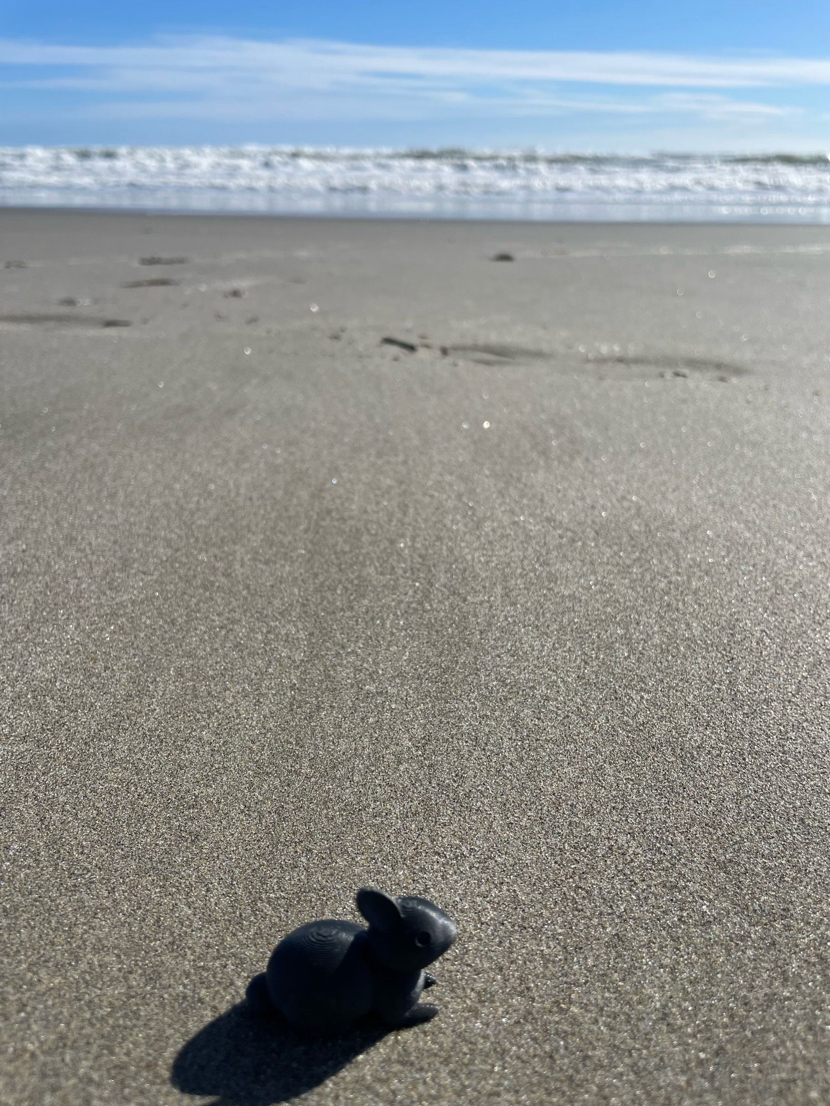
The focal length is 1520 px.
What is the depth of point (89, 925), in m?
0.450
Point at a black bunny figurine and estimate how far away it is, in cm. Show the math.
Position in the image: (357, 966)
Edge pixels: (251, 1004), (455, 929)
Span in pixels = √((455 − 251)² + (1004 − 929)²) = 217 px
Real span ≈ 6.0 cm
Depth = focal length × real span / span in pixels = 1520 × 6.0 / 217 = 42.0 cm
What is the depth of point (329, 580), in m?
0.610
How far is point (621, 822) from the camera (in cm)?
48.5
